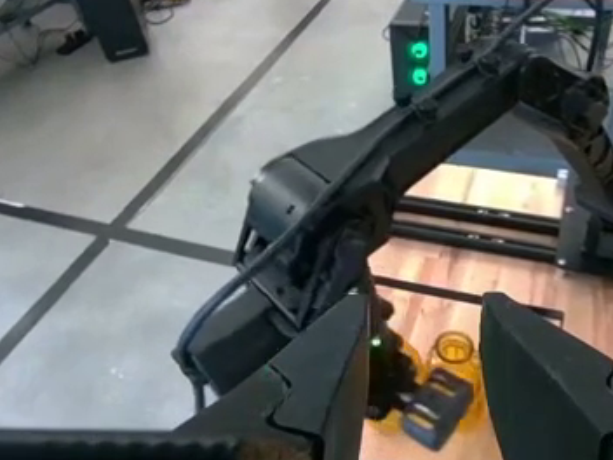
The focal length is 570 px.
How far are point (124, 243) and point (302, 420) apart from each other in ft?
7.687

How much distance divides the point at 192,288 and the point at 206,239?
0.249 m

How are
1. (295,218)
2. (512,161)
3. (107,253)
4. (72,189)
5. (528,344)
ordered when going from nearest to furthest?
(528,344) → (295,218) → (512,161) → (107,253) → (72,189)

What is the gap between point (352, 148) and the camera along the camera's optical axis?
1.139 ft

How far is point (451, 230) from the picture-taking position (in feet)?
2.651

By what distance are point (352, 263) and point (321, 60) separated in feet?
9.935

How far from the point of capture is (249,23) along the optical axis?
12.128ft

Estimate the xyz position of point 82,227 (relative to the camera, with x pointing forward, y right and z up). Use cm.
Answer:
(241.4, -89.4, 1.2)

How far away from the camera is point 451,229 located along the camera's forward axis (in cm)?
81.1

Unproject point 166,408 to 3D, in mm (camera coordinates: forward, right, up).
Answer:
(1703, -399, -517)

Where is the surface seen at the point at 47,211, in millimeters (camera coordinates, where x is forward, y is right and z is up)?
(2533, -1080, 79)

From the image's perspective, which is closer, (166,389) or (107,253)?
(166,389)

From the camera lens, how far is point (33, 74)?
3552 mm

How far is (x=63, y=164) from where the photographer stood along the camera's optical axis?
2793mm

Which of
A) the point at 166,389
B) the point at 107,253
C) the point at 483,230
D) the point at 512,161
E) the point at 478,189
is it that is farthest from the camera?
the point at 107,253

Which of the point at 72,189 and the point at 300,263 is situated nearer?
the point at 300,263

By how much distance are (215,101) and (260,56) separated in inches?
19.62

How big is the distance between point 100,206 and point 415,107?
2.330m

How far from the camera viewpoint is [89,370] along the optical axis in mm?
1863

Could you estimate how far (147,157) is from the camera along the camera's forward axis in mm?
2742

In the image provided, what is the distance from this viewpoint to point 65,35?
3.712 metres

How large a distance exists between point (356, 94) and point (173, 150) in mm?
931

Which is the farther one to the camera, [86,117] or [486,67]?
[86,117]
